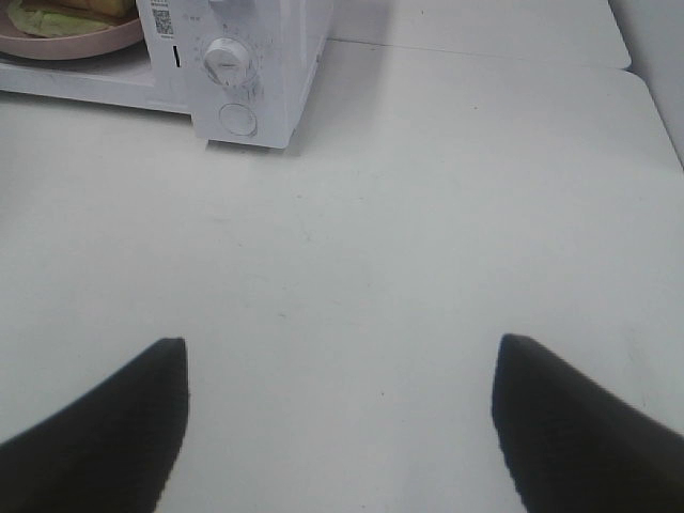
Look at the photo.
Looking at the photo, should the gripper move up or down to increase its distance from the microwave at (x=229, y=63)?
Down.
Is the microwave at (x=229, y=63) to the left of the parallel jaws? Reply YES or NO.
YES.
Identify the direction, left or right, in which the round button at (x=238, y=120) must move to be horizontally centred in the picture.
Right.
